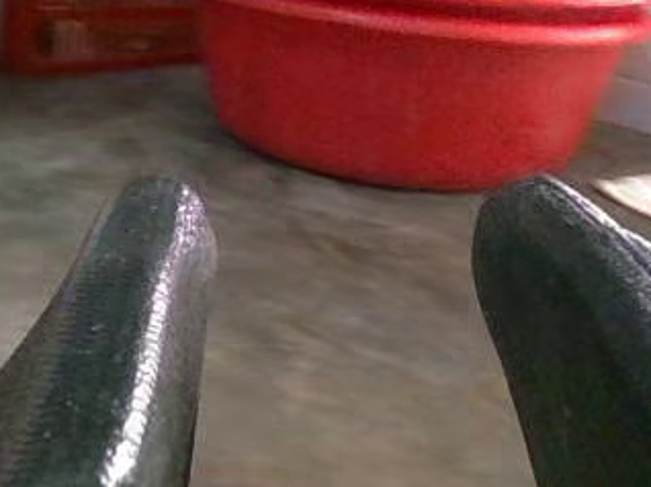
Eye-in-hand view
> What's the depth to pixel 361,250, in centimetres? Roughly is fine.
35 cm
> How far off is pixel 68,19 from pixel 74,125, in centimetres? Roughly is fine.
11 cm
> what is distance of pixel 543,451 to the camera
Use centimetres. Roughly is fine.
9 cm
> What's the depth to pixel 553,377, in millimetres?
84 mm
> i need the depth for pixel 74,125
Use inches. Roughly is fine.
18 in
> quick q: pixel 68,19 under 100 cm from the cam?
Yes
